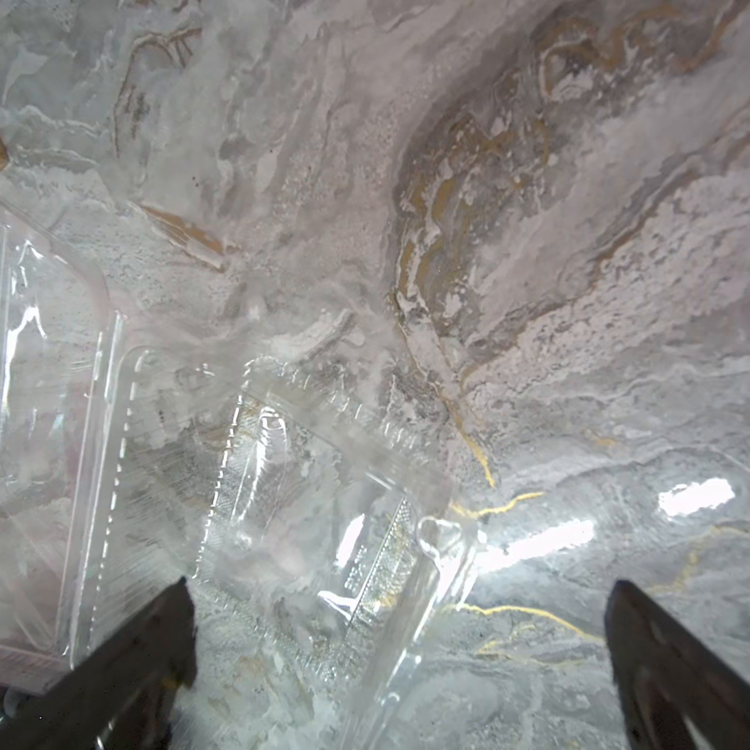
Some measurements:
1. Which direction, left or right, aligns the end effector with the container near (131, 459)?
left
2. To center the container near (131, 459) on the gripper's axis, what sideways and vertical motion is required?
left by 14.4 centimetres, then down by 5.7 centimetres
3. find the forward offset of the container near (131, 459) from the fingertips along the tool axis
12.2 centimetres
